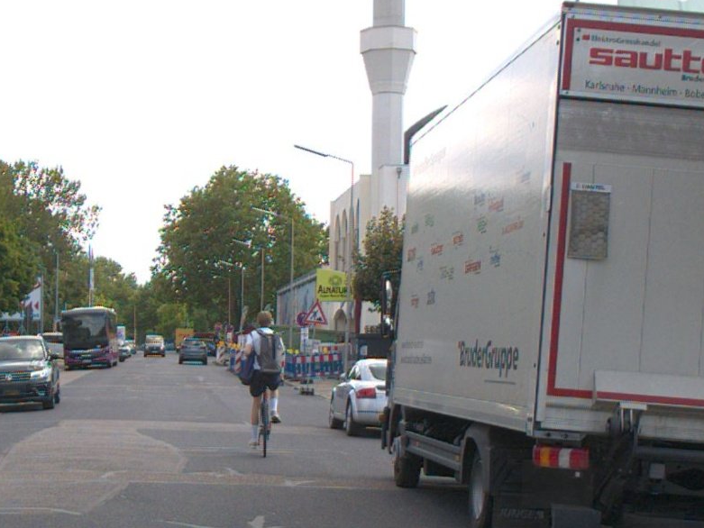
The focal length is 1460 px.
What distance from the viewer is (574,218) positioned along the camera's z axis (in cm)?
998

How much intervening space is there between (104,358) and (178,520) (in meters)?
67.4

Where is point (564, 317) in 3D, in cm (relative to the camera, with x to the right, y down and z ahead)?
(140, 34, 985)

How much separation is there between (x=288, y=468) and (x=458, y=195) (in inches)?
206

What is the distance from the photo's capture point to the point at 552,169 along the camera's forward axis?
9998 millimetres

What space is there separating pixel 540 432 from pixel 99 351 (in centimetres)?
7032

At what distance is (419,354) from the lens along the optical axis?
14597mm

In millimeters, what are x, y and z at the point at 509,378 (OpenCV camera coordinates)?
(1148, 806, 10830)

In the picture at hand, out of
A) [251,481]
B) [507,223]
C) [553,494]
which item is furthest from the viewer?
[251,481]

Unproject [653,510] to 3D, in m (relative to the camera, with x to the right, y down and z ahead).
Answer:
(2.08, 1.64, 10.33)

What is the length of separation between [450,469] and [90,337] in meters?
65.6

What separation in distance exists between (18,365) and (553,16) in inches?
935

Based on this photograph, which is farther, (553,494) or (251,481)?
(251,481)

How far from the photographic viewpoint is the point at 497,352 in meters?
10.9

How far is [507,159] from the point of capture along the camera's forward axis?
448 inches

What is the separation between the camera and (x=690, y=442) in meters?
11.9

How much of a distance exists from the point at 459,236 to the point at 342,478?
4278mm

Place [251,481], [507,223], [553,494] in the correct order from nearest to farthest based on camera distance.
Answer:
[553,494] → [507,223] → [251,481]

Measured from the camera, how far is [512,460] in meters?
11.6

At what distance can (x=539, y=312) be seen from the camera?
1007 cm

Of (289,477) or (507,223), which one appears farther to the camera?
(289,477)

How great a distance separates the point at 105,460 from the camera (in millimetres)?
17332
